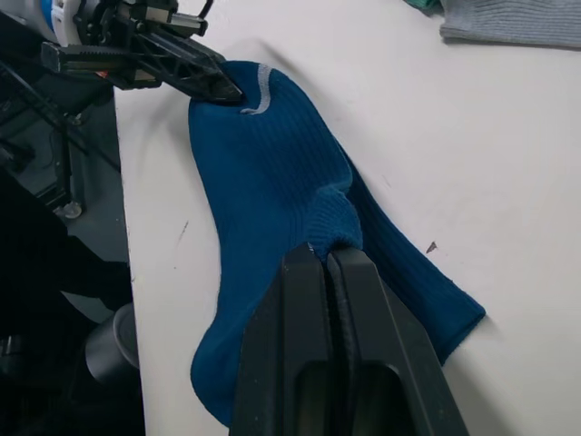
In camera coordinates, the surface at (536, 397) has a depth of 5.2 inches.
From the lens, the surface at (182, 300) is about 8.5 inches away.
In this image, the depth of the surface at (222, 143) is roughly 8.1 inches.
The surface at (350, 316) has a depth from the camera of 2.5 inches.
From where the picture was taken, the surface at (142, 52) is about 8.8 inches away.
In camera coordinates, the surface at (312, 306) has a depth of 2.6 inches.
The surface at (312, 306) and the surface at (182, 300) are 6.6 inches apart.
